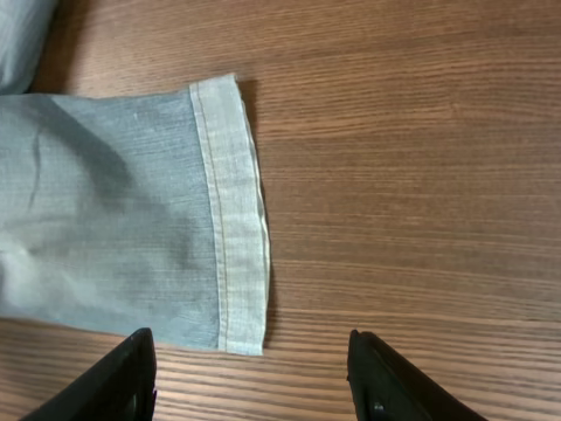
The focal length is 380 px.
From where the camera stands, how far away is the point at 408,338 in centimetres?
25.3

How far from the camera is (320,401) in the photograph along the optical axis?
0.889 feet

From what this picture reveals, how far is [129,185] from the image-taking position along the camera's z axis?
28.9 centimetres

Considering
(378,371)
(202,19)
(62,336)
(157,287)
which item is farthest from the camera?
(62,336)

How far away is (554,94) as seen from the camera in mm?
220

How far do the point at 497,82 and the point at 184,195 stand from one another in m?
0.215

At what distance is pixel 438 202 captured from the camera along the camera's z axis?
24.0 centimetres

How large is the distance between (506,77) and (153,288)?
27.7 cm

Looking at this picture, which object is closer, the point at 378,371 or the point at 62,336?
the point at 378,371

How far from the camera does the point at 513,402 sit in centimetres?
24.2

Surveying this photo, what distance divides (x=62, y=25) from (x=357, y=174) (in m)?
0.258

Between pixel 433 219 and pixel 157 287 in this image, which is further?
pixel 157 287

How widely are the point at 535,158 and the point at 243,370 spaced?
0.237 m

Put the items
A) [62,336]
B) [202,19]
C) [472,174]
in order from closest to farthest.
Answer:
[472,174], [202,19], [62,336]

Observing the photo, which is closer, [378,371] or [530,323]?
[378,371]

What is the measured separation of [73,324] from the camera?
1.035 feet

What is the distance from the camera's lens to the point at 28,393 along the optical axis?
0.336m

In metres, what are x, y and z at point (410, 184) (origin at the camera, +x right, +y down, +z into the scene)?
(0.081, -0.017, 0.242)

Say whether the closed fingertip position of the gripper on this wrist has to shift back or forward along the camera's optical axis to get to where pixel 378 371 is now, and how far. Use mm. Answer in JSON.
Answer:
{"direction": "back", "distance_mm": 20}

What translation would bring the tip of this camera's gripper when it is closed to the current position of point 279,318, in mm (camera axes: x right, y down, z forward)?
(5, 43, 177)

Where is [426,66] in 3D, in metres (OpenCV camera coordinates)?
(0.088, -0.088, 0.234)

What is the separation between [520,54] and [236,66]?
0.565ft

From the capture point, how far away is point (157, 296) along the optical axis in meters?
0.293

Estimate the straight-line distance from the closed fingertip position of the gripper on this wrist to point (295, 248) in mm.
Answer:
170

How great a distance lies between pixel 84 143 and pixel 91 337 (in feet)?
0.534

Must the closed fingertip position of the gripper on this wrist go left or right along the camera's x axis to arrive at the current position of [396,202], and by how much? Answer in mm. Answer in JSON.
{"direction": "right", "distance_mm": 79}

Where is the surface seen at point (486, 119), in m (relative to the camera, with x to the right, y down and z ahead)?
(0.122, -0.054, 0.229)
